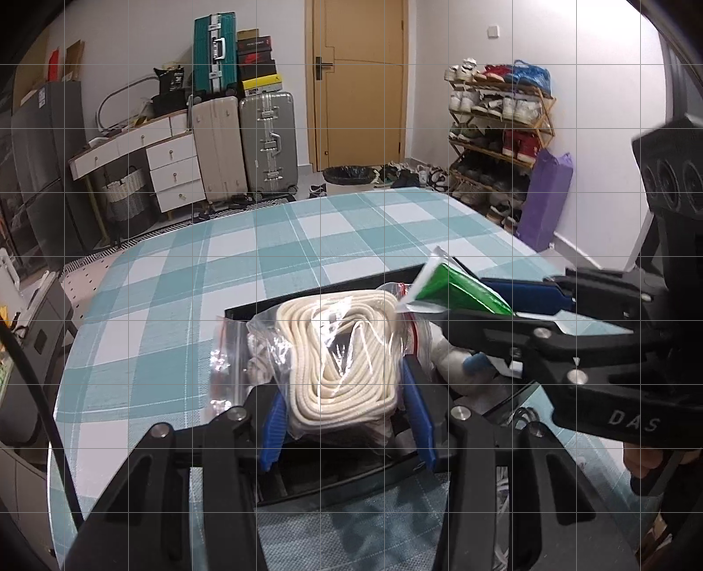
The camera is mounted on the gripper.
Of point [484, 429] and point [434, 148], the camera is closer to point [484, 429].
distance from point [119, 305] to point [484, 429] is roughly 40.1 cm
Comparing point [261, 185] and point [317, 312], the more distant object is point [261, 185].
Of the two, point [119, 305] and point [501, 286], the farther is point [119, 305].
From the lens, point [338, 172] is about 122.9 cm away.
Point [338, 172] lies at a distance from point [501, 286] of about 124.6 cm.
